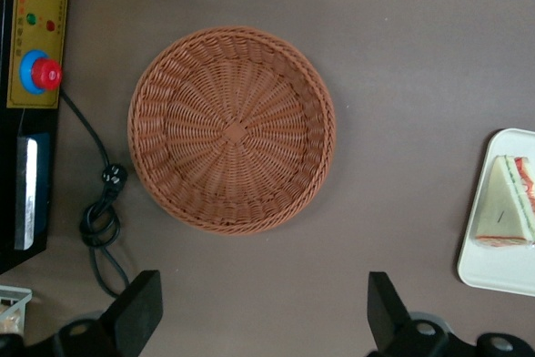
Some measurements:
Q: In the picture from the camera on the wrist, what's the up/down difference between the basket near [232, 129] and the gripper's direction line? Reply in plain English.
A: The up/down move of the end effector in its own frame that lines it up with the basket near [232, 129] is 41 mm up.
Q: Give me the depth of the basket near [232, 129]. Reply in plain English.
A: The distance from the camera to the basket near [232, 129] is 541 mm.
Q: how far left or right do the fingers have to go to be in line with the basket near [232, 129]
Reply in plain English.
A: Measured left/right from the fingertips, the basket near [232, 129] sits 79 mm to the left.
